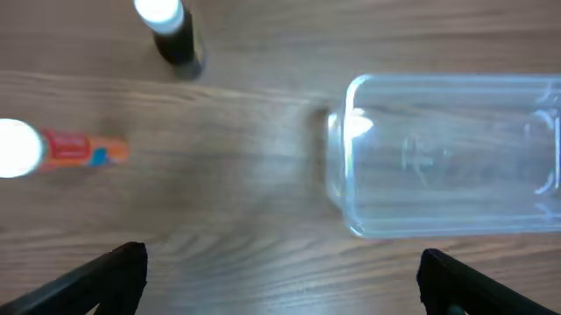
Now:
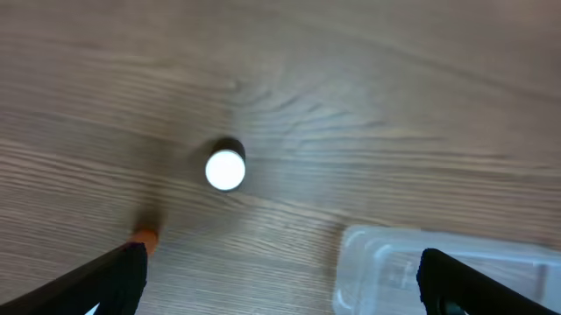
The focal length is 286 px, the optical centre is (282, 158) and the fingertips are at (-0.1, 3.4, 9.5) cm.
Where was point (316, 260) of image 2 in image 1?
[303, 150]
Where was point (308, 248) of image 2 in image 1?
[292, 137]
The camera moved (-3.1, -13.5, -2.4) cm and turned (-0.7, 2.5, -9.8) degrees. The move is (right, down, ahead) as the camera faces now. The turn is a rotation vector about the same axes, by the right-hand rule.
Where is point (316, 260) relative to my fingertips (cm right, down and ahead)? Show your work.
Same point in image 1: (303, 150)
Lens distortion: small
Without the rotation = (303, 150) rotated by (0.7, -2.5, 9.8) degrees = (292, 149)
Disparity in y = 149 - 260 = -111 px
Pixels from centre = 149 - 158 = -9 px
Depth = (focal length × move down - pixels from centre × move ahead) / disparity = (286 × (-13.5) - (-9) × (-2.4)) / (-111) = (-3861 - 21.6) / (-111) = -3882.6 / (-111) = 35.0 cm
Right of the camera = (x - centre x) × depth / focal length = (316 - 282) × 35.0 / 286 = 4.2 cm
Down from the camera = (y - centre y) × depth / focal length = (260 - 158) × 35.0 / 286 = 12.5 cm
From the fingertips = (right, down, depth) - fingertips = (4.2, 12.5, 35.0) - (-0.1, 3.4, 9.5) = (4.3, 9.1, 25.5) cm
Would the fingertips close on that exact spot? no
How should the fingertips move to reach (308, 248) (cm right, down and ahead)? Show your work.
Same point in image 1: (292, 137)
Lens distortion: small
Without the rotation = (292, 137) rotated by (0.7, -2.5, 9.8) degrees = (283, 134)
Disparity in y = 134 - 248 = -114 px
Pixels from centre = 134 - 158 = -24 px
Depth = (focal length × move down - pixels from centre × move ahead) / disparity = (286 × (-13.5) - (-24) × (-2.4)) / (-114) = (-3861 - 57.6) / (-114) = -3918.6 / (-114) = 34.4 cm
Right of the camera = (x - centre x) × depth / focal length = (308 - 282) × 34.4 / 286 = 3.1 cm
Down from the camera = (y - centre y) × depth / focal length = (248 - 158) × 34.4 / 286 = 10.8 cm
From the fingertips = (right, down, depth) - fingertips = (3.1, 10.8, 34.4) - (-0.1, 3.4, 9.5) = (3.2, 7.4, 24.9) cm
Would the fingertips close on that exact spot? no
